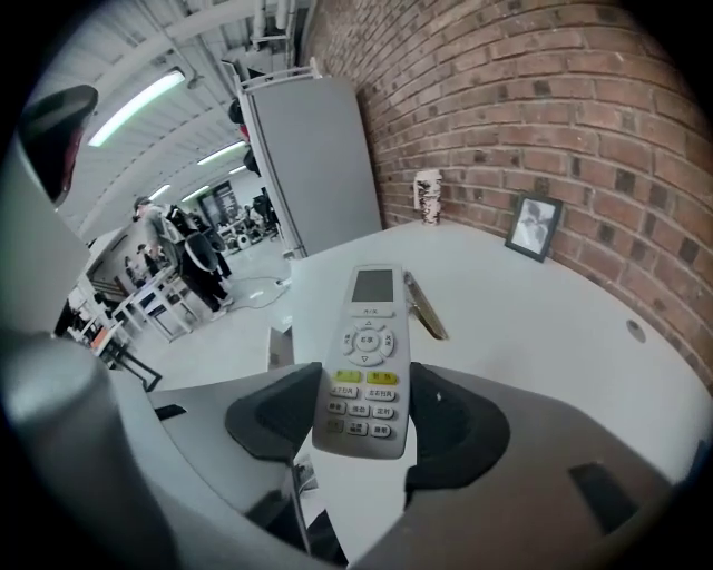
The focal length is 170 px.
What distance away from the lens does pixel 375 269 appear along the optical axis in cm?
13.1

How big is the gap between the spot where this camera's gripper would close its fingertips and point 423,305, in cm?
19.0

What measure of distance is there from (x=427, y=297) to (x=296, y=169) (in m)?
0.802

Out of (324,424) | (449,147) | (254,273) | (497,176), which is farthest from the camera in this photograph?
(254,273)

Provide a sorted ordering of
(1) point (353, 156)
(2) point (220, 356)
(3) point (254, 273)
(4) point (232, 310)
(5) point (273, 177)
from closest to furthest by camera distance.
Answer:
(5) point (273, 177) < (1) point (353, 156) < (2) point (220, 356) < (4) point (232, 310) < (3) point (254, 273)

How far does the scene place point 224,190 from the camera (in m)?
3.501

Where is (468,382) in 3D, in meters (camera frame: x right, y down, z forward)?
(0.048, 0.046, 0.063)

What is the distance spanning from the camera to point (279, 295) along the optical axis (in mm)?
1756

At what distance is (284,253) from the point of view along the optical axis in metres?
2.265

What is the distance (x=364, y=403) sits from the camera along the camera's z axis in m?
0.077

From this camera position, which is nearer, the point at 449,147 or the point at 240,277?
the point at 449,147

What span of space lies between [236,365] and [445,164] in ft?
5.943

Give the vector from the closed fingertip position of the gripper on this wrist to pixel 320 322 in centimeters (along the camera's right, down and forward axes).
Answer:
(-7.3, 1.9, 18.9)

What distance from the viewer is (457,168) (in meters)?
0.446

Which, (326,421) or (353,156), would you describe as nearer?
(326,421)

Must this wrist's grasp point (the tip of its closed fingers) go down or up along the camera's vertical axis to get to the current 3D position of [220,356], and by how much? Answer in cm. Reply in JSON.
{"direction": "down", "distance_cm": 62.2}

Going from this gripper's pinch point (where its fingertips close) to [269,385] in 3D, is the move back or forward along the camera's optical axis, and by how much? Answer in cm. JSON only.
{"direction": "back", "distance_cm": 4.6}

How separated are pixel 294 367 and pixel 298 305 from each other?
0.283 meters

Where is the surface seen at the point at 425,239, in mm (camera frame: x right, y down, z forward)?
(182, -130, 482)

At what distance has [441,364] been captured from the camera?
0.618ft

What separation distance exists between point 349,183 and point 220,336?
189.6cm

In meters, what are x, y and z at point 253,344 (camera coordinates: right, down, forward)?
(-0.957, 0.531, 1.245)

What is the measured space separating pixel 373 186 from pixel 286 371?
98.0cm

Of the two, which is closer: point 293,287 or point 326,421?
point 326,421

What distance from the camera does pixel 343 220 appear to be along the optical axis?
0.890 m

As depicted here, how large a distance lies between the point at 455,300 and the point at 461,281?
0.058m

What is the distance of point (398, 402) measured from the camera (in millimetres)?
76
